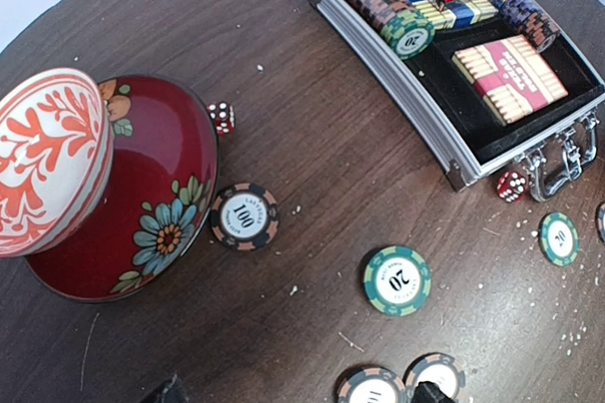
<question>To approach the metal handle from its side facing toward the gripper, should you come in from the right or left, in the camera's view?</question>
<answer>left</answer>
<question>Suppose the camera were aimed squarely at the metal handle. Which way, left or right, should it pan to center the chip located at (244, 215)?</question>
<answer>left</answer>
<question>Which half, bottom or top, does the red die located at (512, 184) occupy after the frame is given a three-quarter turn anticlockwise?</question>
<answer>bottom</answer>
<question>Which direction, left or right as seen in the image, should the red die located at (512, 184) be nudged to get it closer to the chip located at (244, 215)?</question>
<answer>left</answer>
